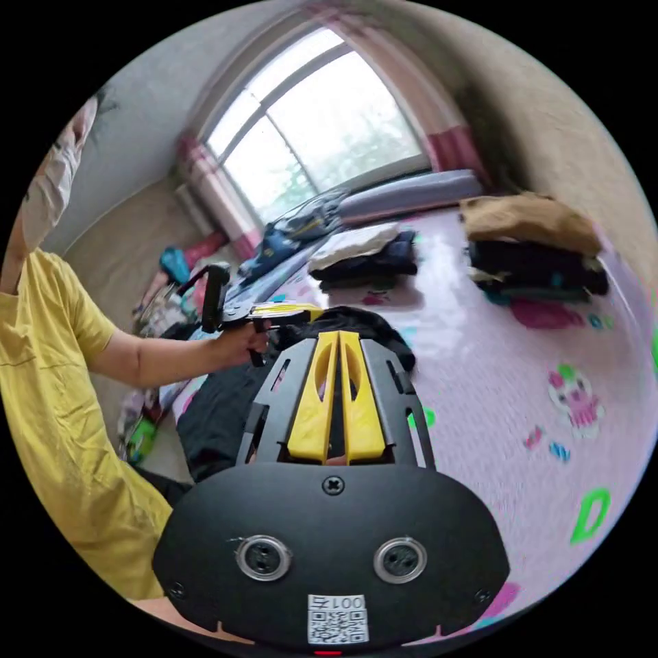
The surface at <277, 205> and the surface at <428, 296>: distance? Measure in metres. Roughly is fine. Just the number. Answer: 2.44
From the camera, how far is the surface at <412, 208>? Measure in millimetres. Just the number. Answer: 993
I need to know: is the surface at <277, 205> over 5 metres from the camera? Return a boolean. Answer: false
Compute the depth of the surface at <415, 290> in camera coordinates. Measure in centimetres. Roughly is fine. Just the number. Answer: 50
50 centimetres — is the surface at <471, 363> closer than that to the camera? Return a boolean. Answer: true
